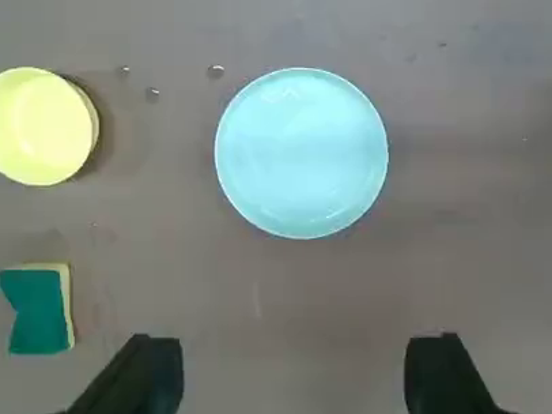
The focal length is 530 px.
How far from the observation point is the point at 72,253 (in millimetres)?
634

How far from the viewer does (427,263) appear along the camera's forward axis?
1.950ft

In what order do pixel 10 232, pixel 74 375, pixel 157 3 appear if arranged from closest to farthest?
pixel 157 3 → pixel 10 232 → pixel 74 375

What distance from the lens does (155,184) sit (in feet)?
1.973

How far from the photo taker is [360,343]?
2.065ft

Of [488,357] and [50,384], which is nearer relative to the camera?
[488,357]

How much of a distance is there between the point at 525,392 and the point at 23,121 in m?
0.661

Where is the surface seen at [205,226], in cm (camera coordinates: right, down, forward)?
(-7.8, 2.2, 60.9)

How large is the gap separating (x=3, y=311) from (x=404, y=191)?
1.615 feet

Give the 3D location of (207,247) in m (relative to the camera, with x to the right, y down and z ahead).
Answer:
(-0.077, 0.045, 0.615)

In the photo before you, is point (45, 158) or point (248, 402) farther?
point (248, 402)

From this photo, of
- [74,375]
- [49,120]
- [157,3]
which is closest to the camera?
[157,3]

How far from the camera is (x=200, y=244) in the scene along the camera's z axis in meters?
0.615

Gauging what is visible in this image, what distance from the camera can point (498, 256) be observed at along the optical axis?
0.584 m

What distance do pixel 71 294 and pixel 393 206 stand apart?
390 mm

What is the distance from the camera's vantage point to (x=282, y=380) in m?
0.653

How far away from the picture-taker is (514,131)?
1.787 ft

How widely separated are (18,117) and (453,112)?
46.7cm

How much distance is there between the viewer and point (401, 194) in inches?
22.66

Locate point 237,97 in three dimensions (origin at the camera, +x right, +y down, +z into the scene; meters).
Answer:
(-0.039, -0.113, 0.546)

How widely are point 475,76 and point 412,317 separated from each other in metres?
0.285

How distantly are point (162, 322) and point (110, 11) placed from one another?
0.353 meters

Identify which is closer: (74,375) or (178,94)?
(178,94)
